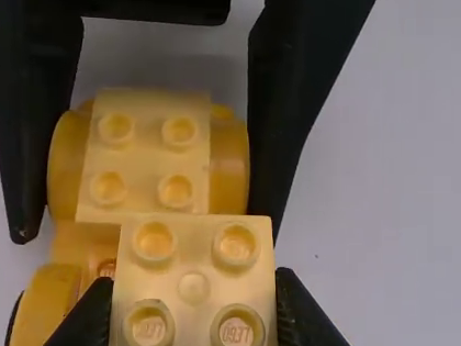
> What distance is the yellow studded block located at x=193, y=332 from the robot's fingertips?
It measures 14 mm.
